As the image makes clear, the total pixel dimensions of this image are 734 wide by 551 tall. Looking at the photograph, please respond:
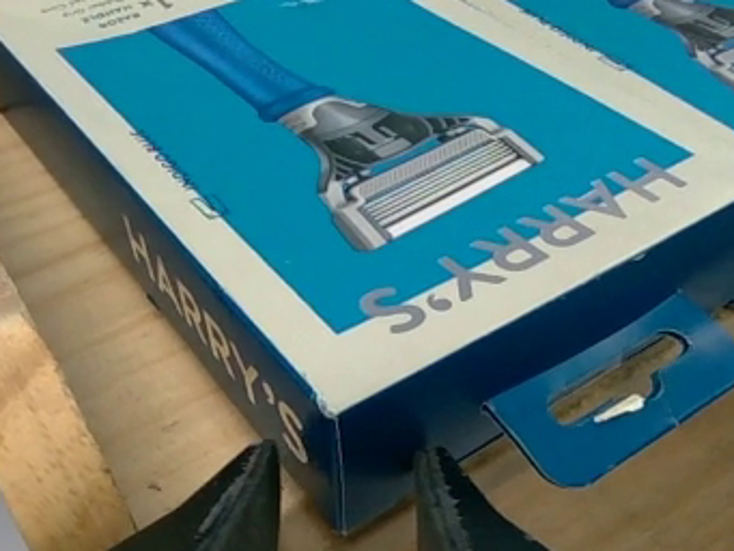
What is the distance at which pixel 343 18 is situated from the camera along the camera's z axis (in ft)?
0.77

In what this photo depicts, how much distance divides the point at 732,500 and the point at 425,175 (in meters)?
0.31

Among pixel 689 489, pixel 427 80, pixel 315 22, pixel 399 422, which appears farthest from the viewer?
pixel 689 489

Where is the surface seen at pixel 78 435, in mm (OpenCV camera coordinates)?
(-41, 23, 120)

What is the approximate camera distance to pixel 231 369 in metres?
0.17

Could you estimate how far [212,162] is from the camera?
0.19m

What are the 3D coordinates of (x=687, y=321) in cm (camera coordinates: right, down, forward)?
(6.3, 0.9, 16.6)

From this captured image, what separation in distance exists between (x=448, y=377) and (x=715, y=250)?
0.230 ft

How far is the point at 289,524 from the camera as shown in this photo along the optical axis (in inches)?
6.17

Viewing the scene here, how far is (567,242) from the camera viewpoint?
6.37 inches

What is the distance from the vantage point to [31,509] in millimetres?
115

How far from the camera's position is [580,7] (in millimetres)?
241

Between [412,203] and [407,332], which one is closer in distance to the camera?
[407,332]

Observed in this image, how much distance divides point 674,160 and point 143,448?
126 mm

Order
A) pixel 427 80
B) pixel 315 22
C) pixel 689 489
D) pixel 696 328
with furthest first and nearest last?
pixel 689 489
pixel 315 22
pixel 427 80
pixel 696 328

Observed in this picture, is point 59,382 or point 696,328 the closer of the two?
point 59,382

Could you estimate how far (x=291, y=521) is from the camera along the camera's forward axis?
0.16 m

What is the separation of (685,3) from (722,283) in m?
0.10

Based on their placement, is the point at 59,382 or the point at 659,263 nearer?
the point at 59,382

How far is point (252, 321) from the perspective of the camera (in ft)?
0.49

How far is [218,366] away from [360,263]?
0.128 feet

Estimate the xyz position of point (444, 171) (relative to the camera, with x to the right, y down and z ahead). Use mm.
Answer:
(16, -21, 181)

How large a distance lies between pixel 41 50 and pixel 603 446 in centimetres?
17.2
